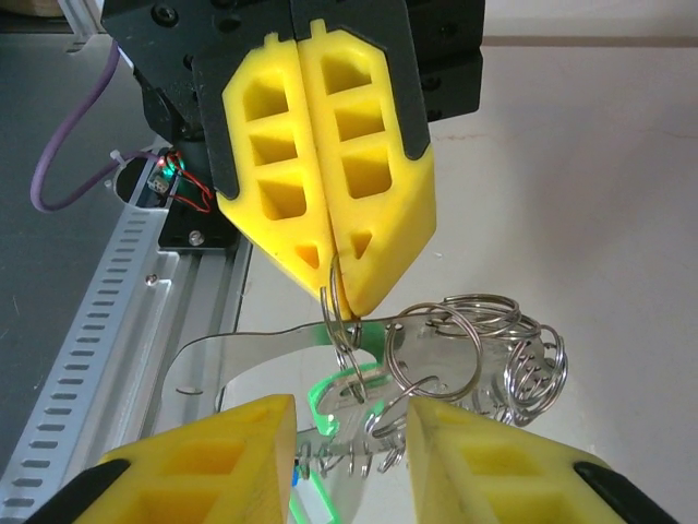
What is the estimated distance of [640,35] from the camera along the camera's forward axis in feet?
1.998

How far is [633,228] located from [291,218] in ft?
1.306

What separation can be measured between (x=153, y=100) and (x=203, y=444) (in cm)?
32.4

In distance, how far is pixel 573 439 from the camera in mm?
281

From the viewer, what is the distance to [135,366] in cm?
31.5

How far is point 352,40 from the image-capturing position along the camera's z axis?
9.8 cm

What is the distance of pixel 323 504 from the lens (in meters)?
0.261

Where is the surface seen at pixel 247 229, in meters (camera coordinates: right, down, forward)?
(-0.023, -0.007, 0.099)

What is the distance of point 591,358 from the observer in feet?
1.030

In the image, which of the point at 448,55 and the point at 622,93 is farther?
the point at 622,93

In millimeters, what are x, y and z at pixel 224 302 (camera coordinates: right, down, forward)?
(-99, 33, 347)

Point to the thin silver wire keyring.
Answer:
[340, 325]

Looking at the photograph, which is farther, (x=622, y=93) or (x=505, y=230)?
(x=622, y=93)

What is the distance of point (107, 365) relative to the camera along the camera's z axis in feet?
1.035

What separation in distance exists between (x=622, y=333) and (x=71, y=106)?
0.619 m

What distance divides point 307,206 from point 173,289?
292mm

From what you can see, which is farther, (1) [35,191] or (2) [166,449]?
(1) [35,191]

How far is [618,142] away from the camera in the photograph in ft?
1.499
